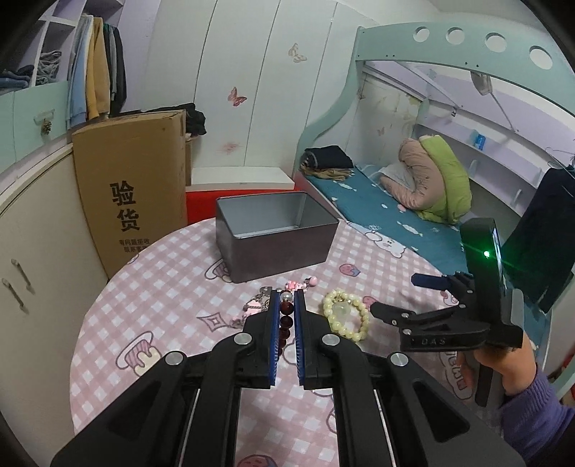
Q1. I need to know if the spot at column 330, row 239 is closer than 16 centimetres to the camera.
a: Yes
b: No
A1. b

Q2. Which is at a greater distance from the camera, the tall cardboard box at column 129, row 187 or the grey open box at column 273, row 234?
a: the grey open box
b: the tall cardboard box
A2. b

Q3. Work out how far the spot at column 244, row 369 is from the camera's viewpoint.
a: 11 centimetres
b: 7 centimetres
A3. b

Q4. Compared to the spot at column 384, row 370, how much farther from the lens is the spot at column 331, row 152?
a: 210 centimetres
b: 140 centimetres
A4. b

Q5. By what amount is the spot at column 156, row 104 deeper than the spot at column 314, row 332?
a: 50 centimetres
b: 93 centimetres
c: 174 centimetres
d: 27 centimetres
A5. b

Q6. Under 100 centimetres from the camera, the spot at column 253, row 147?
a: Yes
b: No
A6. b

